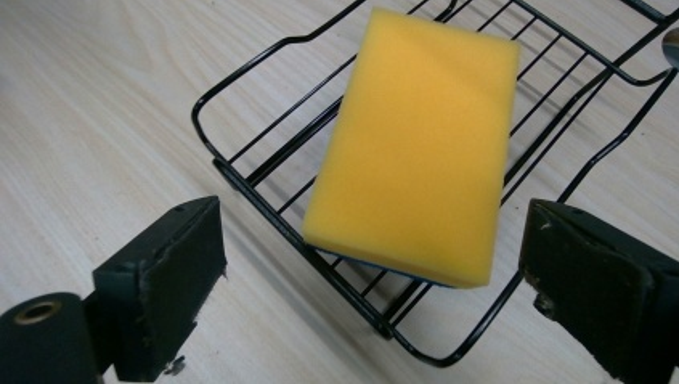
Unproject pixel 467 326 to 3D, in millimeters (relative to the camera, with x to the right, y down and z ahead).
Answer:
(65, 69, 177)

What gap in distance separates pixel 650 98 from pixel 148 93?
0.903 ft

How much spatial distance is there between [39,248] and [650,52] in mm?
408

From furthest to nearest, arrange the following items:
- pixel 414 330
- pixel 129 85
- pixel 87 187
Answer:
pixel 129 85, pixel 87 187, pixel 414 330

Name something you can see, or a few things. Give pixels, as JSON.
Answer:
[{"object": "black wire rack", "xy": [265, 195]}]

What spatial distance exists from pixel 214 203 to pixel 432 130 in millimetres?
90

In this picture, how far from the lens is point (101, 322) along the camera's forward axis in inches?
2.38

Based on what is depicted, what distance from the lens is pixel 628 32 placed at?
0.816 feet

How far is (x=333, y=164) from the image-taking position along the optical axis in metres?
0.134

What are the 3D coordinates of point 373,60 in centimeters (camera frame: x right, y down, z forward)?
(1.5, -5.7, 15.0)

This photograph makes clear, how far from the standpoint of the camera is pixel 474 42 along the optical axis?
15.5cm

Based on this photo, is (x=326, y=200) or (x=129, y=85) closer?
(x=326, y=200)

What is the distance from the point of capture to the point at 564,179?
20.7 cm

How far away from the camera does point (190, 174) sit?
20.2 centimetres

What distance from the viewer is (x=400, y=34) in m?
0.155

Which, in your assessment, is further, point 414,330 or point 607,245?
point 414,330

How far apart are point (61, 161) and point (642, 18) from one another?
0.403 meters

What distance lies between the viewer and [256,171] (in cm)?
20.3
